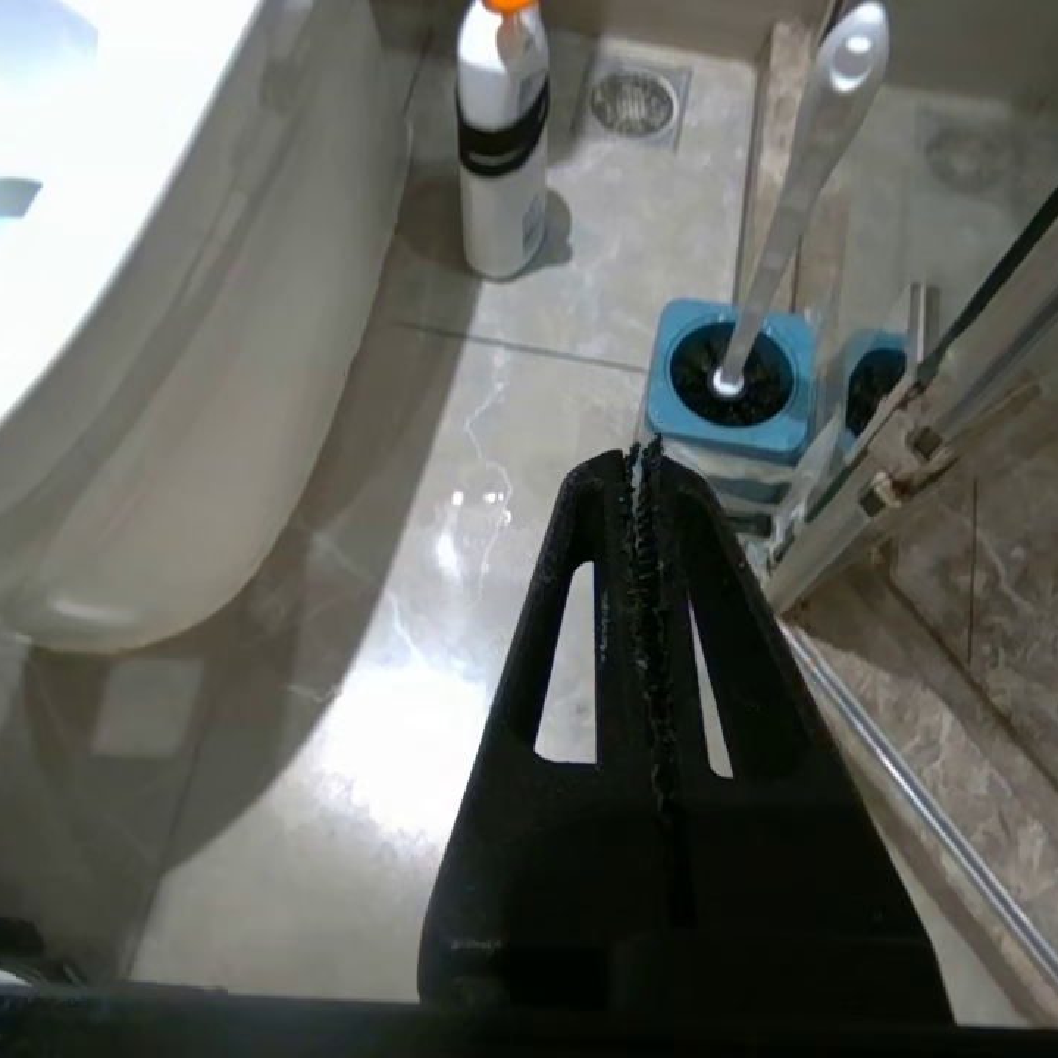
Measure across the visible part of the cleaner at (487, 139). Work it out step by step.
True size ≈ 6.4 cm
Edge pixels: (457, 139), (545, 139)
Size in pixels = 545 − 457 = 88 px
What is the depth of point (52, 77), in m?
0.511
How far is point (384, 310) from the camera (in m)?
0.792
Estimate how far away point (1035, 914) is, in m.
0.584
